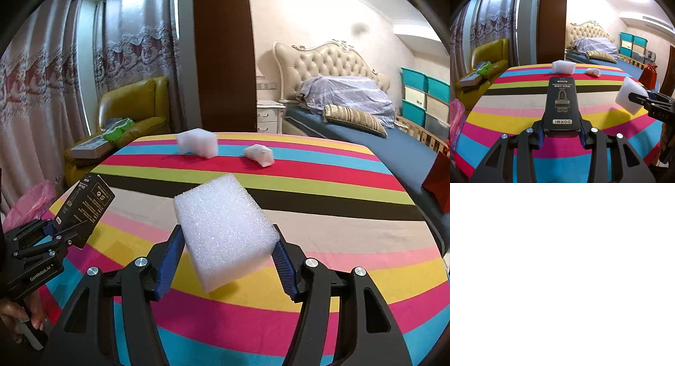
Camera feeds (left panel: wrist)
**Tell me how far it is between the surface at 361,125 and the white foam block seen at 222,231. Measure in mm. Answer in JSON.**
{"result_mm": 1378}

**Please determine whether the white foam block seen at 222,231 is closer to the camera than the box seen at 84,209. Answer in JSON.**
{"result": true}

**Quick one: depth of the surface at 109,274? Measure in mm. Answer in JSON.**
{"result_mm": 64}

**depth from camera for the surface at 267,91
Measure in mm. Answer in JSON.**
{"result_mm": 1720}

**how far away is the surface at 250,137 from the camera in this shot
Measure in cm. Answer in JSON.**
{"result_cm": 45.7}

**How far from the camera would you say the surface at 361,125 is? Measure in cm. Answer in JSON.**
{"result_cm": 92.7}

